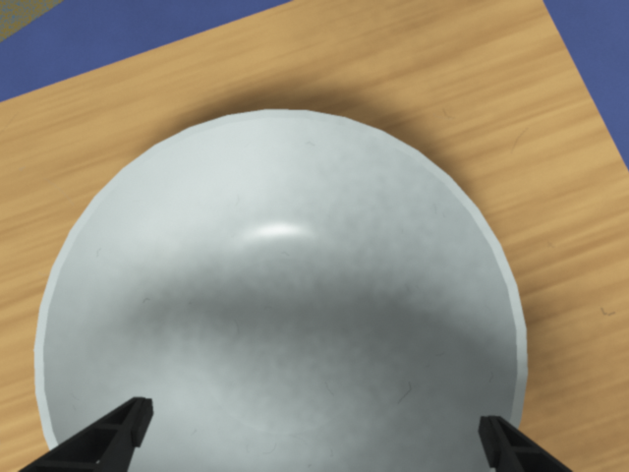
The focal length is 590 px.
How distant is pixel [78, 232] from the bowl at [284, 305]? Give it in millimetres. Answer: They're about 80 mm apart.
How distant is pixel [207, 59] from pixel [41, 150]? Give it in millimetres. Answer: They're about 82 mm apart.
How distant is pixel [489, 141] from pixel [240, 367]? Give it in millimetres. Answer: They're about 135 mm apart.
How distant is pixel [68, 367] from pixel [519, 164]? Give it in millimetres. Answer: They're about 186 mm apart.
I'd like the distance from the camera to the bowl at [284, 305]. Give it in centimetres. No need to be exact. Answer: Depth: 23 cm.
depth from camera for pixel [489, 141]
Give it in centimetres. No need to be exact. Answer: About 24 cm from the camera.
